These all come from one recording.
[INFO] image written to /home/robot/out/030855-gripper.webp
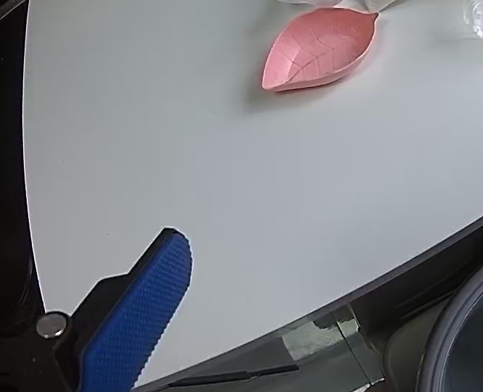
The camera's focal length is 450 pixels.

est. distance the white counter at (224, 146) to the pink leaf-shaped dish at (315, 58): 4in
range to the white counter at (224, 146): 13in
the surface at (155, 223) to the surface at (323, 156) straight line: 5in
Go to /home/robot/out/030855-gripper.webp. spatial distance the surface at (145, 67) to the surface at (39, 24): 8in
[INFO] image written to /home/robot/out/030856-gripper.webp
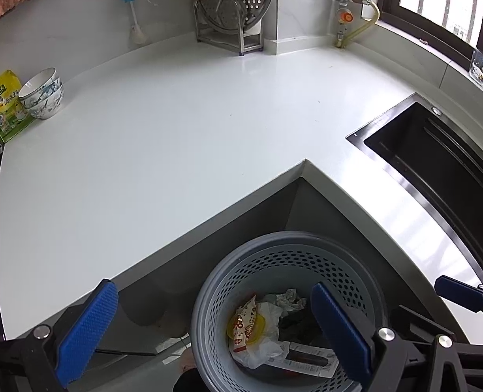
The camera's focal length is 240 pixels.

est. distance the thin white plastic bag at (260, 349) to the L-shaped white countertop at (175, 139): 16in
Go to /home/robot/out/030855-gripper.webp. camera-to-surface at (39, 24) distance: 19in
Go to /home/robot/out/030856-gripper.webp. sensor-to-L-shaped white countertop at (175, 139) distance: 14in
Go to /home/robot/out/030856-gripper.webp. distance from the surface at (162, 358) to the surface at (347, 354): 39in
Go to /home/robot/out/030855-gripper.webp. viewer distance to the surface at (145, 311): 4in
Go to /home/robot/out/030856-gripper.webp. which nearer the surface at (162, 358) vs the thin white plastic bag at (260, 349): The thin white plastic bag at (260, 349)
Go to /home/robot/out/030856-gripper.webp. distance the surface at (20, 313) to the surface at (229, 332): 15in
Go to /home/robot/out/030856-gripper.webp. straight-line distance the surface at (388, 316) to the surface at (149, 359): 36in
